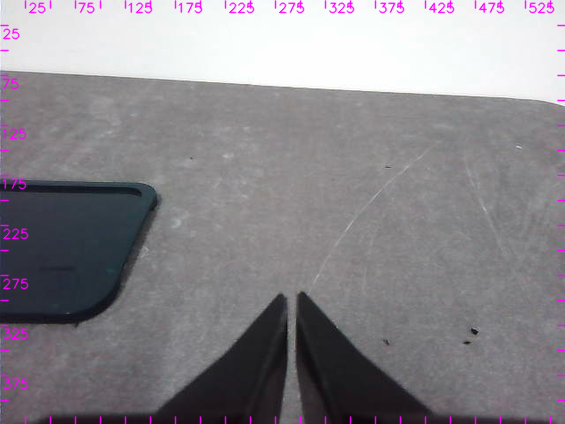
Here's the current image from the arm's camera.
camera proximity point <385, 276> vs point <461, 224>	point <385, 276>
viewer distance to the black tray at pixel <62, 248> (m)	0.30
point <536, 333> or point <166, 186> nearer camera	point <536, 333>
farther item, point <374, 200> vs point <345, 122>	point <345, 122>
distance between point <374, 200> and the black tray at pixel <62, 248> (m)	0.28
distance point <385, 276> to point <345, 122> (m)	0.32
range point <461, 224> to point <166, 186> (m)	0.28
